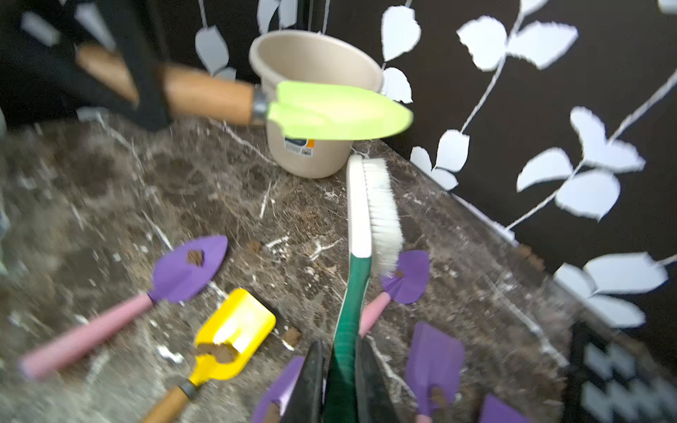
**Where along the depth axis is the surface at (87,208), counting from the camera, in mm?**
353 millimetres

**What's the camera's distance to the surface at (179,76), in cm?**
12.7 centimetres

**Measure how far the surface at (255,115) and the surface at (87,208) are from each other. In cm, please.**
38.5 centimetres

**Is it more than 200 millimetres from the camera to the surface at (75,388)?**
yes

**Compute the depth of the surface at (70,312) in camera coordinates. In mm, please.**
277 millimetres

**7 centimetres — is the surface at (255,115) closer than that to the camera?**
no

